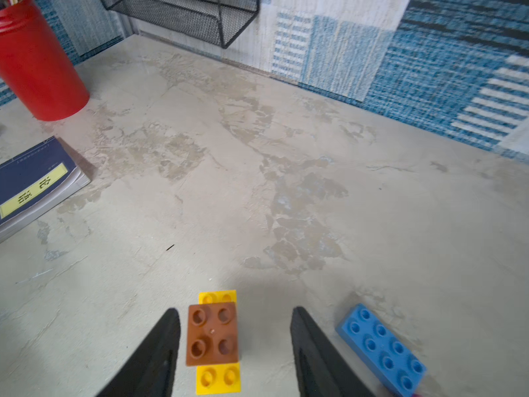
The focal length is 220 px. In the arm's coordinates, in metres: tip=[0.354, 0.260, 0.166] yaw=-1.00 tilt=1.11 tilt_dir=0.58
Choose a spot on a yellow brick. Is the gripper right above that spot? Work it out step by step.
Yellow brick: pixel (218, 380)
Spot straight below the gripper: (238, 341)
Offset right in the image: about -0.014 m
Offset up in the image: about -0.018 m
Image right, in the arm's axes = (cos(yaw), sin(yaw)) = (cos(-1.00), sin(-1.00)) = (0.540, -0.841)
Image up, in the arm's axes = (-sin(yaw), cos(yaw)) = (0.841, 0.540)
Move = offset right * image right + offset up * image up = -0.014 * (0.540, -0.841) + (-0.018) * (0.841, 0.540) = (-0.023, 0.002) m
New position = tip + move = (0.354, 0.260) + (-0.023, 0.002) = (0.331, 0.262) m
Distance to move = sqrt((-0.023)^2 + 0.002^2) = 0.023 m
Lined up (within 0.02 m)? 0.023 >= 0.02, so no
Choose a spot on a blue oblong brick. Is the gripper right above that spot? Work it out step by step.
Blue oblong brick: pixel (382, 350)
Spot straight below the gripper: (238, 341)
Offset right in the image: about 0.127 m
Offset up in the image: about 0.003 m
Image right, in the arm's axes = (cos(yaw), sin(yaw)) = (cos(-1.00), sin(-1.00)) = (0.540, -0.841)
Image up, in the arm's axes = (-sin(yaw), cos(yaw)) = (0.841, 0.540)
Move = offset right * image right + offset up * image up = 0.127 * (0.540, -0.841) + 0.003 * (0.841, 0.540) = (0.071, -0.105) m
New position = tip + move = (0.354, 0.260) + (0.071, -0.105) = (0.425, 0.155) m
Distance to move = sqrt(0.071^2 + (-0.105)^2) = 0.127 m
Lined up (within 0.02 m)? 0.127 >= 0.02, so no
